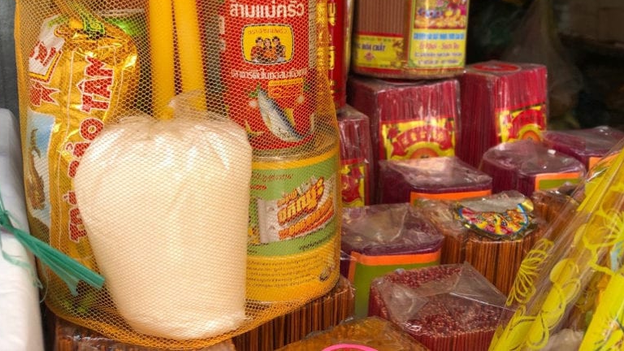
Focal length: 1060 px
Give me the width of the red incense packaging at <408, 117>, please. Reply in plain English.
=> Roughly 3.6 inches.
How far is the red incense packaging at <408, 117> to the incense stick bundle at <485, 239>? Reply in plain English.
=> That's roughly 6.9 inches.
